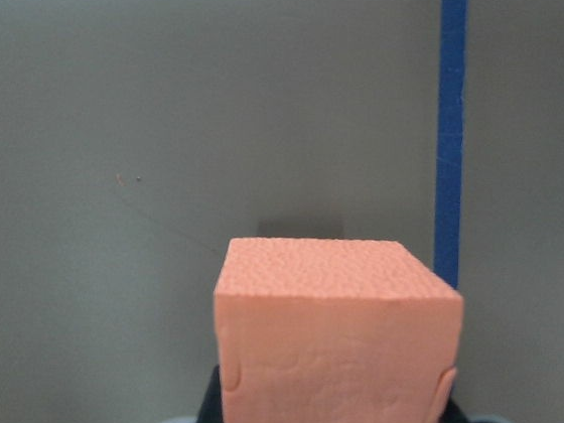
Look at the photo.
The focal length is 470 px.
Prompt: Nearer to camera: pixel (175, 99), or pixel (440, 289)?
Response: Pixel (440, 289).

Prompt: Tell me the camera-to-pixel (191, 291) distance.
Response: 19.0 cm.

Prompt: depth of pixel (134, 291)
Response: 19.1 cm.

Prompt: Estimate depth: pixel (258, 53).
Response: 18.2 cm.

